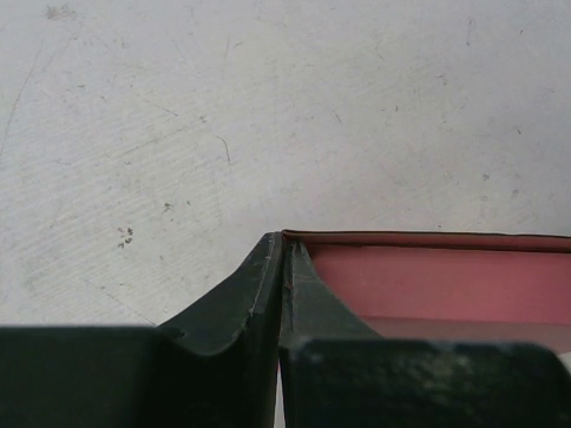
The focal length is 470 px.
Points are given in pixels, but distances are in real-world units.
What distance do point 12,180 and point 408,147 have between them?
0.736ft

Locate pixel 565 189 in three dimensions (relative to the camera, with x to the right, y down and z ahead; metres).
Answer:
(0.154, -0.014, 0.248)

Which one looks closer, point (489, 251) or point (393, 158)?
point (489, 251)

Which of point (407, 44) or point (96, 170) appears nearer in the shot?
point (96, 170)

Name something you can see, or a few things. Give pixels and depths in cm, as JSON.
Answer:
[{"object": "paper box", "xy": [478, 284], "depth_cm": 14.6}]

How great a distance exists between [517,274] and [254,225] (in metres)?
0.14

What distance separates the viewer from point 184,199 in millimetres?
255

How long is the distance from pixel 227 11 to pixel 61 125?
0.418 ft

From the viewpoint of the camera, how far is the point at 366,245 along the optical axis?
148 mm

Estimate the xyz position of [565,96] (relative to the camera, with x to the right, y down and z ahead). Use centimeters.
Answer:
(16.9, -7.1, 27.0)

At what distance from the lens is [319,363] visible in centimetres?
3.2

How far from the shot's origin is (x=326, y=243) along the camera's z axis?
0.15 meters

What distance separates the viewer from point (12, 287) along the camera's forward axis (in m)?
0.24

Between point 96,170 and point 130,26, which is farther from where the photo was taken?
point 130,26

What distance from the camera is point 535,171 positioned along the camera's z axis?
0.25 metres

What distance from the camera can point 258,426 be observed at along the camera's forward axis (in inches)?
3.11

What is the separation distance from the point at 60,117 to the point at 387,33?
208 mm

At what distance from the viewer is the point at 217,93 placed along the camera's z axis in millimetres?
279
